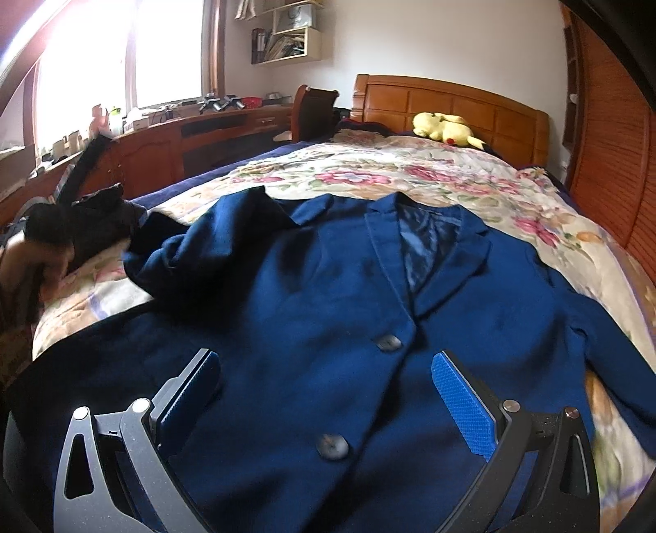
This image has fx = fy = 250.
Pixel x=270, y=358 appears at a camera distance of 18.1cm.
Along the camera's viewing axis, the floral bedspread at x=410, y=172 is 76.6cm out.
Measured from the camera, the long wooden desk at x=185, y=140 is 99.5cm away.
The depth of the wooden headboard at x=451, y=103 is 119.8cm.
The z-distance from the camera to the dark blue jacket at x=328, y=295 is 24.7cm.
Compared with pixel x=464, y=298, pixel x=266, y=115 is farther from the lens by 116.6cm.
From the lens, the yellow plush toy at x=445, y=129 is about 115.9cm away.
